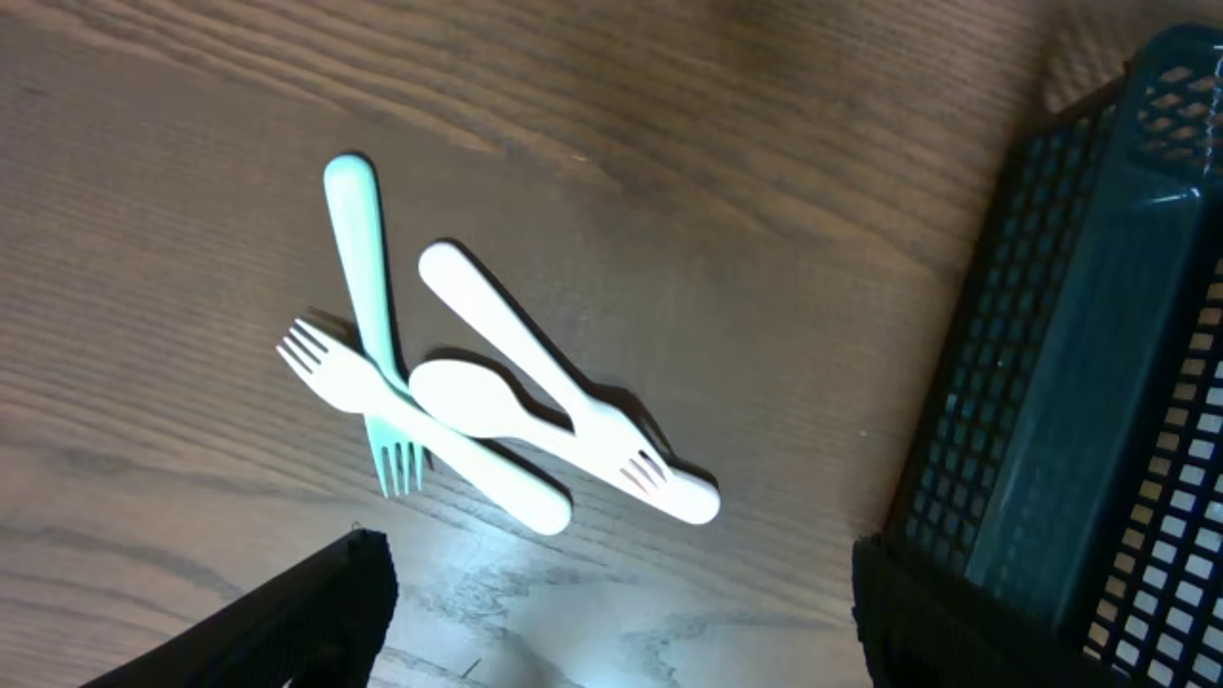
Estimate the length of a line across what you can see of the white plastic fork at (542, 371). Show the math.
True span ≈ 16.0 cm
Opposite edges: (424, 253), (661, 490)
Span in the image = sqrt((661 - 424)^2 + (490 - 253)^2) = 335 px
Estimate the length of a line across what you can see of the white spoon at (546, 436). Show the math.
True span ≈ 16.0 cm
Opposite edges: (413, 370), (712, 519)
Span in the image = sqrt((712 - 413)^2 + (519 - 370)^2) = 334 px
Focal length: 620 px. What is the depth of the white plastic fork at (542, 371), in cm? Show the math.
Depth = focal length * true span / span in the image = 620 * 16.0 / 335 = 29.6 cm
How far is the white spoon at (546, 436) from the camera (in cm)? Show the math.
Depth = focal length * true span / span in the image = 620 * 16.0 / 334 = 29.7 cm
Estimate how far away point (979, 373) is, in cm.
27.0
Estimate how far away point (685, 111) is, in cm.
29.8
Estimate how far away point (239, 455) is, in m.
0.301
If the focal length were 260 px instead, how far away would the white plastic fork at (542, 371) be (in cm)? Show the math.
Depth = focal length * true span / span in the image = 260 * 16.0 / 335 = 12.4 cm
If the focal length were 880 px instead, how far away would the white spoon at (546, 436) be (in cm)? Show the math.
Depth = focal length * true span / span in the image = 880 * 16.0 / 334 = 42.2 cm
